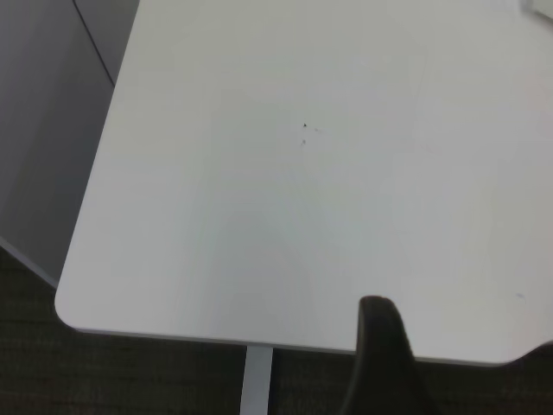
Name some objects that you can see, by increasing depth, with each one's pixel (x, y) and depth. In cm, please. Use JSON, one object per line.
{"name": "white object", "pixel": [261, 170], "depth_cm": 54.2}
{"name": "gray cabinet", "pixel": [56, 91], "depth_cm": 94.4}

